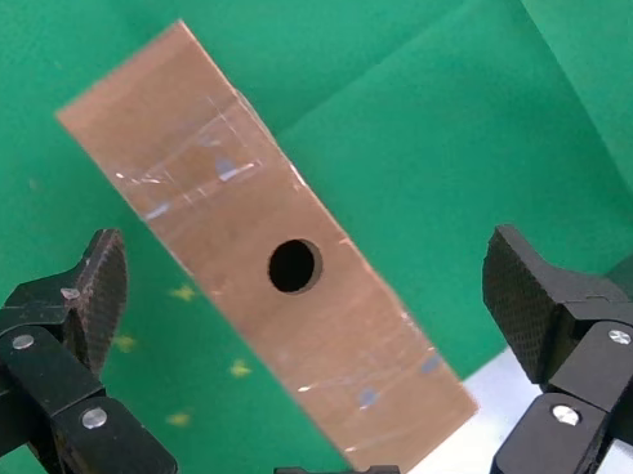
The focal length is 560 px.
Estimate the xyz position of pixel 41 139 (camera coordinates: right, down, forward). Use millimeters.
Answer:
(-187, -66, 364)

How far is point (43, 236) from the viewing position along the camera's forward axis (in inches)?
14.93

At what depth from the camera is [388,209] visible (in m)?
0.460

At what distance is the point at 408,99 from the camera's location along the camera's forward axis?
1.459 feet

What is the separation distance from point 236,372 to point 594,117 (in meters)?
0.374

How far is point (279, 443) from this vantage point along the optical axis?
0.493 meters

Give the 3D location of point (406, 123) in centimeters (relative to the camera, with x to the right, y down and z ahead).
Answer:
(7.0, -9.0, 44.8)

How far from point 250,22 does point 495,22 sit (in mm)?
198

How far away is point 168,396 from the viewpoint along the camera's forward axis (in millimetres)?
449

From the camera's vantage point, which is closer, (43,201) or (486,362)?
(43,201)

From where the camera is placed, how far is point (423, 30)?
436mm

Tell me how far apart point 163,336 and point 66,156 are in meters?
0.157

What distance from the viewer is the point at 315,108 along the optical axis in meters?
0.423

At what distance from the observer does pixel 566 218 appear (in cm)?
51.3

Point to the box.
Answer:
(217, 175)

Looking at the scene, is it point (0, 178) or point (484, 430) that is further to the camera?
point (484, 430)

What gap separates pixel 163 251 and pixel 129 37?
0.156 metres
